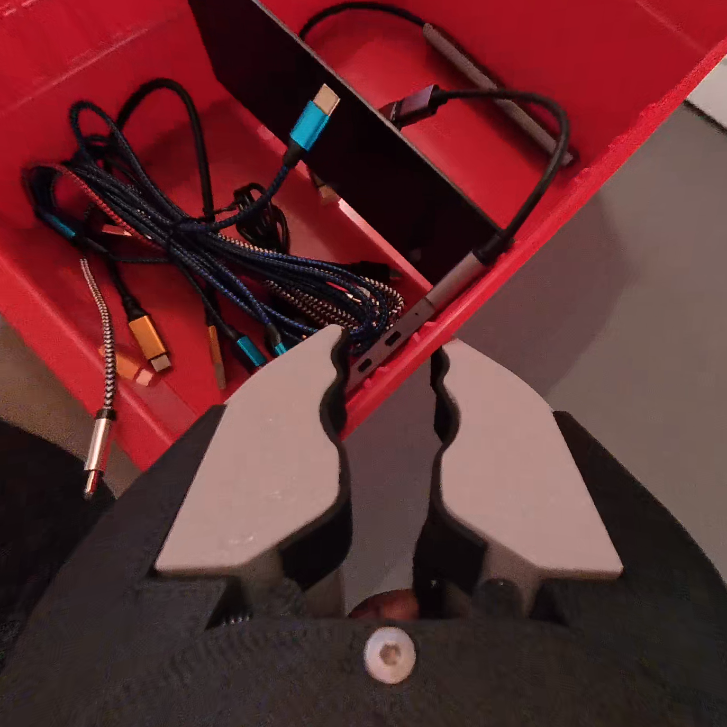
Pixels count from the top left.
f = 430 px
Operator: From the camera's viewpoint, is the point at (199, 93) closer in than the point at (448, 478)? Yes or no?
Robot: No.
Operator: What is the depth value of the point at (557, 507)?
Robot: 7.1 cm.
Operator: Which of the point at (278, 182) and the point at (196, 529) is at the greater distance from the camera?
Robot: The point at (278, 182).
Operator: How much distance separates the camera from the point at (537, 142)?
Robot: 24.9 cm.
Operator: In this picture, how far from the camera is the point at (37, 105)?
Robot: 19.3 cm.
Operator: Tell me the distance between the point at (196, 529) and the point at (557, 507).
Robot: 6.0 cm.
